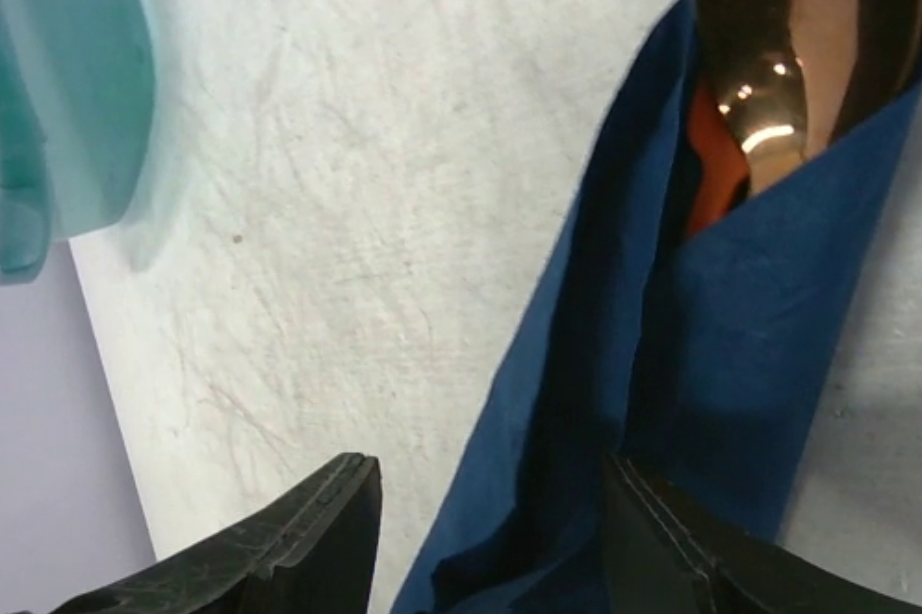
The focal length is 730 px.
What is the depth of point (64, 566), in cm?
67.8
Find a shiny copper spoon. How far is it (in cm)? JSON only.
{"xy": [813, 10], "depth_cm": 11.0}
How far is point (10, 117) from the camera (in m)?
0.326
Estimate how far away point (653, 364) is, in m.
0.143
